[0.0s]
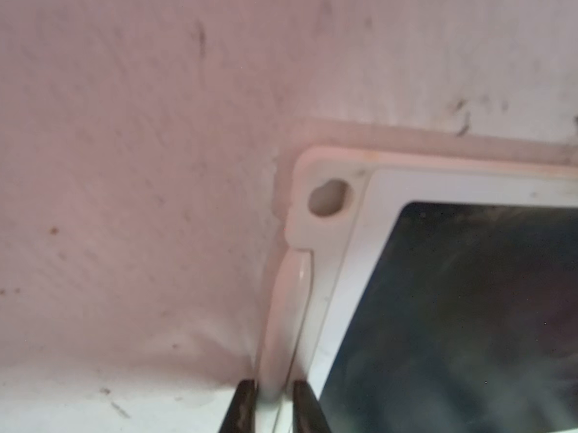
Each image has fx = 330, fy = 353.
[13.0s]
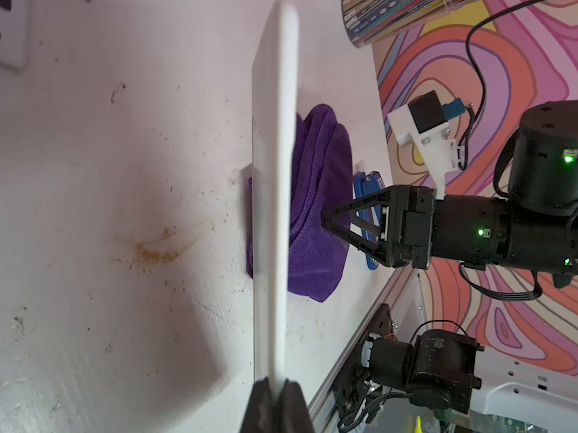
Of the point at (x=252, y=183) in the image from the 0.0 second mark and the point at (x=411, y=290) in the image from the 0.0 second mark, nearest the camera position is the point at (x=252, y=183) in the image from the 0.0 second mark.
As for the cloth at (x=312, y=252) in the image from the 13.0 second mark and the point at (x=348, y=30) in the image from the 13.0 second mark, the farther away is the point at (x=348, y=30) in the image from the 13.0 second mark.
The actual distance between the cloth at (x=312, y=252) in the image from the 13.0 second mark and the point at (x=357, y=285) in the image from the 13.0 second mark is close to 20.6 centimeters.
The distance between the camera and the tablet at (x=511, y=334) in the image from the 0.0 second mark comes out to 10.6 centimeters.
